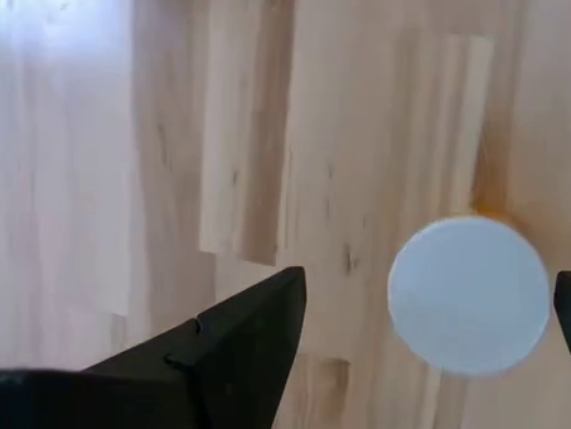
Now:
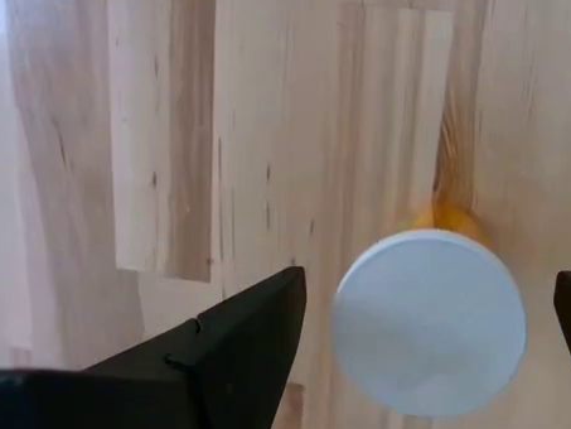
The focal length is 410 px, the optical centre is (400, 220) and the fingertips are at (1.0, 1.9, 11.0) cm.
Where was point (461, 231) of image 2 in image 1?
[497, 218]
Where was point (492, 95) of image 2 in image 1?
[526, 106]
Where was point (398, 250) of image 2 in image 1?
[440, 230]
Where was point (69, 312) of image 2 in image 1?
[158, 286]
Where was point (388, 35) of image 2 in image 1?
[437, 57]
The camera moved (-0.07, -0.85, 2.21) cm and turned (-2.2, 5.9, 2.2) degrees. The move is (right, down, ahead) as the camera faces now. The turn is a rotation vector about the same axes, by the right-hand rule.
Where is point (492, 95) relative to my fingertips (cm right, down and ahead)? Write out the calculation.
Match in image 1: (526, 106)
Lens distortion: small
Without the rotation = (526, 106) rotated by (2.2, -5.9, -2.2) degrees = (478, 88)
Shift in x = 478 − 492 = -14 px
Pixels from centre = 478 − 400 = 78 px
Depth = (focal length × move right − pixels from centre × move ahead) ÷ shift = (410 × (-0.07) − 78 × 2.21) ÷ (-14) = (-28.7 − 172.38) ÷ (-14) = -201.08 ÷ (-14) = 14.4 cm
Right of the camera = (x − centre x) × depth ÷ focal length = (492 − 400) × 14.4 ÷ 410 = 3.2 cm
Down from the camera = (y − centre y) × depth ÷ focal length = (95 − 220) × 14.4 ÷ 410 = -4.4 cm
From the fingertips = (right, down, depth) − fingertips = (3.2, -4.4, 14.4) − (1.0, 1.9, 11.0) = (2.2, -6.3, 3.4) cm
Between the fingers? no
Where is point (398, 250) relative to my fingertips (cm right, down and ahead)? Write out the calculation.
Match in image 1: (440, 230)
Lens distortion: small
Without the rotation = (440, 230) rotated by (2.2, -5.9, -2.2) degrees = (398, 214)
Shift in y = 214 − 250 = -36 px
Pixels from centre = 214 − 220 = -6 px
Depth = (focal length × move down − pixels from centre × move ahead) ÷ shift = (410 × (-0.85) − (-6) × 2.21) ÷ (-36) = (-348.5 − (-13.26)) ÷ (-36) = -335.24 ÷ (-36) = 9.3 cm
Right of the camera = (x − centre x) × depth ÷ focal length = (398 − 400) × 9.3 ÷ 410 = 0.0 cm
Down from the camera = (y − centre y) × depth ÷ focal length = (250 − 220) × 9.3 ÷ 410 = 0.7 cm
From the fingertips = (right, down, depth) − fingertips = (0.0, 0.7, 9.3) − (1.0, 1.9, 11.0) = (-1.0, -1.2, -1.7) cm
Between the fingers? maybe
